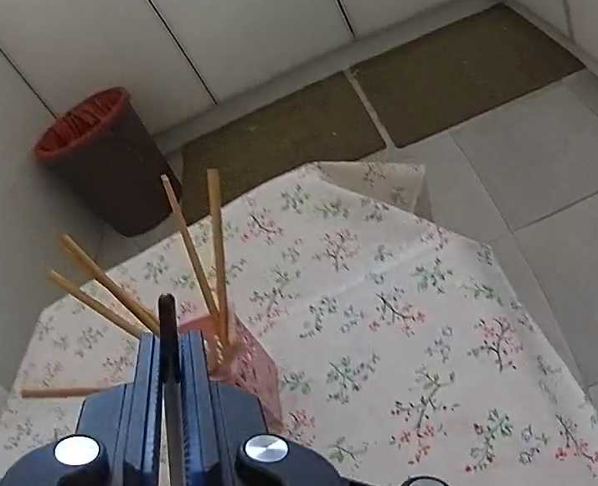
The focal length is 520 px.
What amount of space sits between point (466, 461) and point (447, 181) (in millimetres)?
646

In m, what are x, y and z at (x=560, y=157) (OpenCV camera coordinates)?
(0.489, -0.146, 0.852)

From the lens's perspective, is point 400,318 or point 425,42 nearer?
point 400,318

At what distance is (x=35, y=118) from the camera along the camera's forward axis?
3.762ft

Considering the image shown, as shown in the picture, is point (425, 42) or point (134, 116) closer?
point (134, 116)

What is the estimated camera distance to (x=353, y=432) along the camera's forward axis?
420mm

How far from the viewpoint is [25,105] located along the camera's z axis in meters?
1.123

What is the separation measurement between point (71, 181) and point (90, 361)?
0.623 meters

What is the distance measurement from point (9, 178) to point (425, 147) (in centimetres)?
88.0

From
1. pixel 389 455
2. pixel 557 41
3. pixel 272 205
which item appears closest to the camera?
pixel 389 455

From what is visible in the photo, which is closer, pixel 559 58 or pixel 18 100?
pixel 559 58

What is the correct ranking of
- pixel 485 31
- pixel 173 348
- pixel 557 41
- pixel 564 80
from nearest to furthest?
pixel 173 348, pixel 564 80, pixel 557 41, pixel 485 31

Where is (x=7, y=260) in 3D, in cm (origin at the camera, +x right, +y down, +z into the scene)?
(-56.7, 3.8, 90.0)

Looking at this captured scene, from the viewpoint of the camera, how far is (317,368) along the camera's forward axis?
1.568 ft

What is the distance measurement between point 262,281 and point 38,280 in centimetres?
63.3

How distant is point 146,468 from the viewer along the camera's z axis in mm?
78

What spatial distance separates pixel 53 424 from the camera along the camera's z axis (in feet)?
1.792

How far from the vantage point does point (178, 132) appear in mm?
1361

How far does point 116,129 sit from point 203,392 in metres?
1.038

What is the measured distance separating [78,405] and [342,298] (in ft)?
1.087

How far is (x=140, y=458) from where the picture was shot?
80mm

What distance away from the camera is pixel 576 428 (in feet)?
1.184

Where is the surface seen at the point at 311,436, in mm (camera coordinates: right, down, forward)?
(17, 168, 431)
